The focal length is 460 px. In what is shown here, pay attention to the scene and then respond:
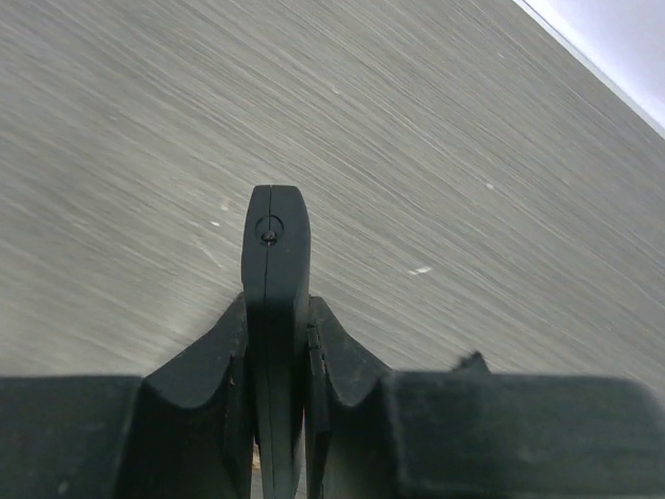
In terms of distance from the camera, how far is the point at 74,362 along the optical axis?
289 mm

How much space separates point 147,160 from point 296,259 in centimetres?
27.4

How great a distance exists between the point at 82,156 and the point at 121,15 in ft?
0.372

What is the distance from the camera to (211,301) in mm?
336

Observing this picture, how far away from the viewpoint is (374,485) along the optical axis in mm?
42

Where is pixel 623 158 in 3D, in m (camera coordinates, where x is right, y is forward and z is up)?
(0.345, 0.583, 0.108)

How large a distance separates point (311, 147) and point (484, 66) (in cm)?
22.9

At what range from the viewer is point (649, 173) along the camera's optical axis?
0.602 metres

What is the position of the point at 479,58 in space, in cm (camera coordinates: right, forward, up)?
(15.1, 49.3, 19.8)

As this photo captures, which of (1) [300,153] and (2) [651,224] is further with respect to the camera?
(2) [651,224]

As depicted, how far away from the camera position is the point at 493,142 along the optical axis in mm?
488

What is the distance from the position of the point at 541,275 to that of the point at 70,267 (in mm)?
441

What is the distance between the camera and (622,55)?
0.585 m

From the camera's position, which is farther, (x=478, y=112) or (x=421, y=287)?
(x=478, y=112)

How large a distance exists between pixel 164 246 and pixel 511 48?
0.426 m

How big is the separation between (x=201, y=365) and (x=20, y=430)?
0.058 meters

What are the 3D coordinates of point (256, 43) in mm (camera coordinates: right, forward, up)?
(-63, 378, 171)

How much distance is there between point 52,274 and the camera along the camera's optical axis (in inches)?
11.37

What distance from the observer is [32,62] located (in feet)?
0.973

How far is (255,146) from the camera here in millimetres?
367

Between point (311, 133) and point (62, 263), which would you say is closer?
point (62, 263)

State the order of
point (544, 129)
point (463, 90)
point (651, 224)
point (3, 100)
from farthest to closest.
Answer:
point (651, 224), point (544, 129), point (463, 90), point (3, 100)

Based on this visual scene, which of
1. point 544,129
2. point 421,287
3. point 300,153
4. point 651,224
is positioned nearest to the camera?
point 300,153
